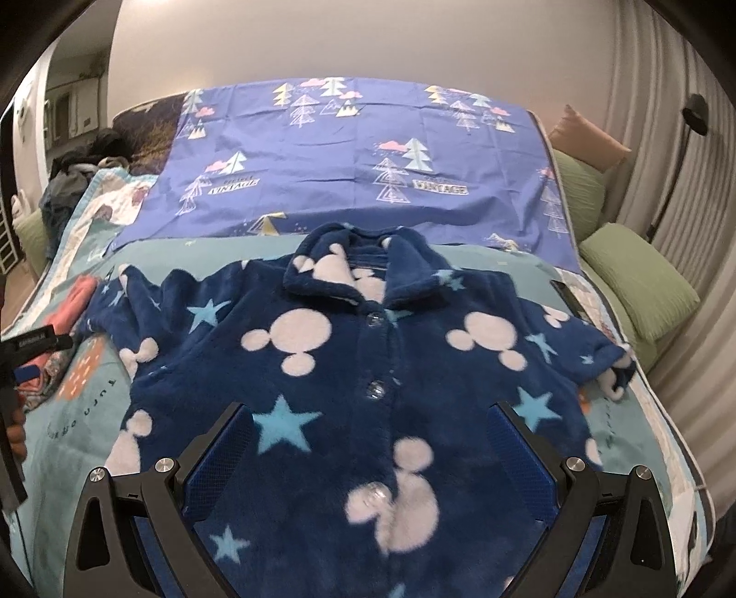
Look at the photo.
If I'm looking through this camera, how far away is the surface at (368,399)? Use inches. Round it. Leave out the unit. 8
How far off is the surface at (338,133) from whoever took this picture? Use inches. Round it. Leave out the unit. 30
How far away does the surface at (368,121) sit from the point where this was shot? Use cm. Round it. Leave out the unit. 79
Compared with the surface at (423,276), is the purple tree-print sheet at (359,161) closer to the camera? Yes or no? No.
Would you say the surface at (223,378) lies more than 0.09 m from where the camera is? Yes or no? Yes.
